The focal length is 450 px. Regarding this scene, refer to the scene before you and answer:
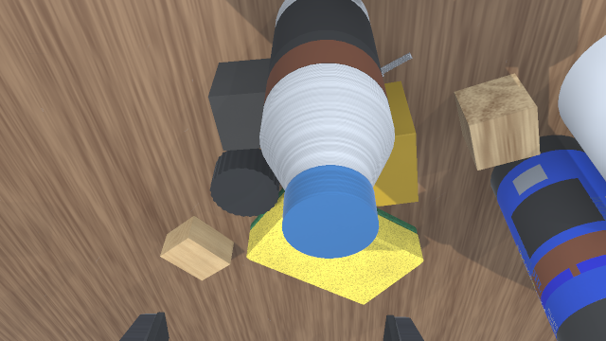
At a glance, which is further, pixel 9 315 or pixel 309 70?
pixel 9 315

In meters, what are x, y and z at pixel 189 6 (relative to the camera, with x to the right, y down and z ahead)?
(-0.060, -0.087, 0.238)

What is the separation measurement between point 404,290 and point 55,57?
0.331 metres

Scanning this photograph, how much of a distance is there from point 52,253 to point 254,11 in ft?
0.923

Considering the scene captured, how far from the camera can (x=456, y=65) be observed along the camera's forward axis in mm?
259

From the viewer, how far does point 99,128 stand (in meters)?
0.293

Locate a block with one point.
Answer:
(197, 248)

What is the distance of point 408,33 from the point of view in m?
0.246

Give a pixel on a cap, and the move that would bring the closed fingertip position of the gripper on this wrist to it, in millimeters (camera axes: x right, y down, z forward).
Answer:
(244, 183), offset (-30, -38, 159)

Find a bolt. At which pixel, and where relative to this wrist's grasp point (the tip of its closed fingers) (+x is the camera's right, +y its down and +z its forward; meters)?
(396, 62), offset (0.061, -0.107, 0.120)

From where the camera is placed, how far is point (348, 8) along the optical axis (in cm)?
21.0

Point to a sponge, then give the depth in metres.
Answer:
(339, 273), 0.338 metres

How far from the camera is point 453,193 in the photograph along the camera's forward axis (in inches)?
12.90

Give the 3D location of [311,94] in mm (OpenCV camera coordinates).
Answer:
(3, -26, 154)

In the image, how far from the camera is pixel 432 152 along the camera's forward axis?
0.991 ft

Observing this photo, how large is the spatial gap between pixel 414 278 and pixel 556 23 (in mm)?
237

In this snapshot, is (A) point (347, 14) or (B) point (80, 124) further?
(B) point (80, 124)

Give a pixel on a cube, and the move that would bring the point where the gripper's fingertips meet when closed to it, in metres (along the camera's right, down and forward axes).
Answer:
(239, 102), offset (-0.025, -0.082, 0.101)

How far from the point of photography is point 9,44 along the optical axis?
10.02 inches

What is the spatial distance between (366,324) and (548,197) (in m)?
0.250

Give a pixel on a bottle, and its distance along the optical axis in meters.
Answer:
(326,125), 0.148 meters

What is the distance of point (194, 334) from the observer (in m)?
0.471

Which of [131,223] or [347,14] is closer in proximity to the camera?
[347,14]
